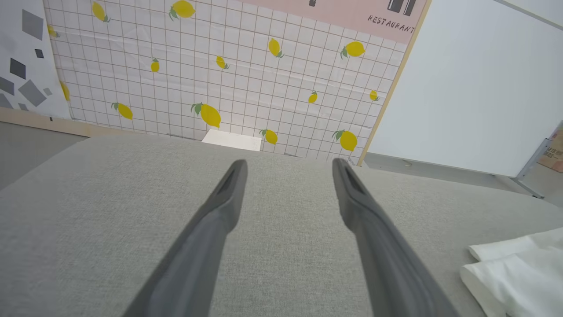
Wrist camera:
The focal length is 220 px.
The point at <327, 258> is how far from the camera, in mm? 230
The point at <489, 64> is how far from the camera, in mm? 958
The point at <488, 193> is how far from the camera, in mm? 451
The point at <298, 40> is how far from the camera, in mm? 759
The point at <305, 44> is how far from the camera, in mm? 766
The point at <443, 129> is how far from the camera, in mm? 1124
